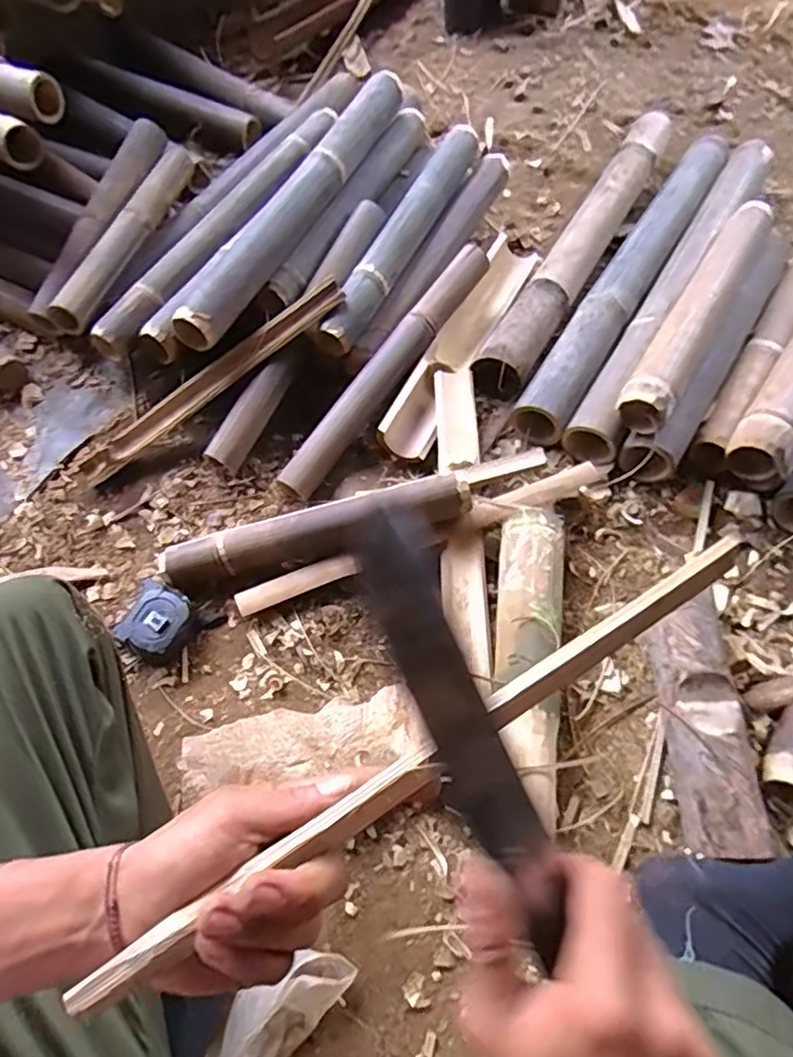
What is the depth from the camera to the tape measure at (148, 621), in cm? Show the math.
Edges: (178, 592), (135, 654)
Physical size parallel to the image plane ≈ 9.3 cm
Size in pixels = √((178 − 135)² + (654 − 592)²) = 75 px
Focal length ≈ 610 px
Distance = focal length × physical size ÷ size in pixels = 610 × 9.3 ÷ 75 = 75.6 cm
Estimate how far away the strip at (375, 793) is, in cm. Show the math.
Edges: (69, 1009), (742, 539)
Physical size parallel to the image plane ≈ 40.1 cm
Size in pixels = √((742 − 69)² + (1009 − 539)²) = 821 px
Distance = focal length × physical size ÷ size in pixels = 610 × 40.1 ÷ 821 = 29.8 cm
